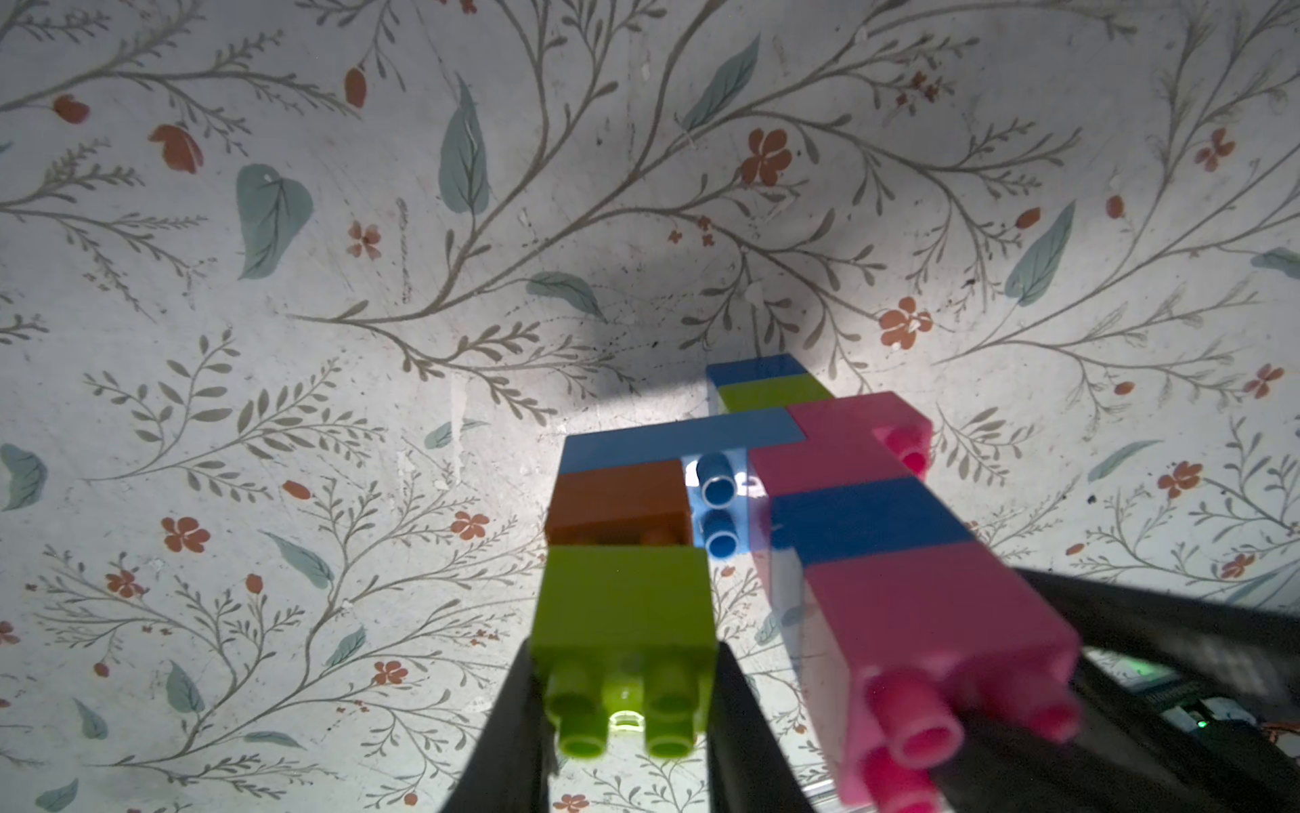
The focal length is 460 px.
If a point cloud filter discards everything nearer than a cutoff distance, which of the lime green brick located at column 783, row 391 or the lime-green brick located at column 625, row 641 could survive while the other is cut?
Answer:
the lime green brick
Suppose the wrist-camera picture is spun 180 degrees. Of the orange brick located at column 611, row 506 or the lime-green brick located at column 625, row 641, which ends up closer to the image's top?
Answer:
the lime-green brick
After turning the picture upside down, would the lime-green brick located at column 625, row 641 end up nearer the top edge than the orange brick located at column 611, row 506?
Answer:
yes
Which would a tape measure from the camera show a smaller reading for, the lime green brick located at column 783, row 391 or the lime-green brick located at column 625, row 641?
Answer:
the lime-green brick
